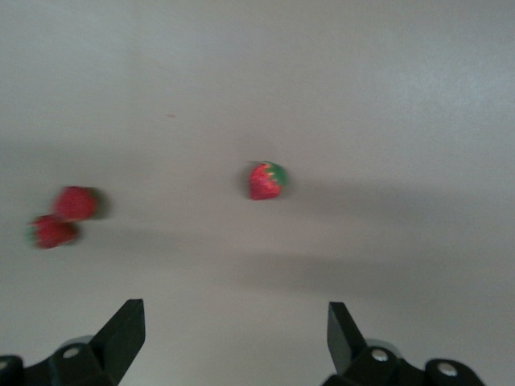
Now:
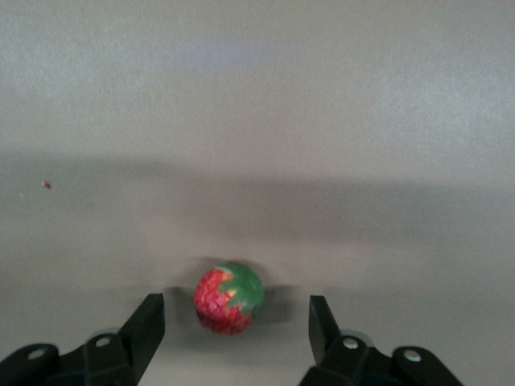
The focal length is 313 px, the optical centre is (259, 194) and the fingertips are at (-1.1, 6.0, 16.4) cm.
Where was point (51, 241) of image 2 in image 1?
[170, 147]
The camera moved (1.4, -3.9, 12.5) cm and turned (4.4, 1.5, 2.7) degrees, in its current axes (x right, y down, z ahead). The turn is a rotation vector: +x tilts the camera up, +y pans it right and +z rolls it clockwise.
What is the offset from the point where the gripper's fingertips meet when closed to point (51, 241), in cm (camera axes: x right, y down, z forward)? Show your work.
In image 1: (170, 147)
Lens distortion: small
Without the rotation = (170, 147) rotated by (-4.4, -1.5, -2.7) degrees = (160, 175)
Disparity in x = 160 - 51 = 109 px
Pixels from centre = 160 - 259 = -99 px
Depth = (focal length * move right - pixels from centre * move ahead) / disparity = (313 * 1.4 - (-99) * 12.5) / 109 = (438.2 - (-1237.5)) / 109 = 1675.7 / 109 = 15.4 cm
Right of the camera ~ -10.4 cm
Down from the camera ~ 2.4 cm
From the fingertips = (right, down, depth) - fingertips = (-10.4, 2.4, 15.4) - (-1.1, 6.0, 16.4) = (-9.3, -3.6, -1.0) cm
Is that point where the fingertips would close? no
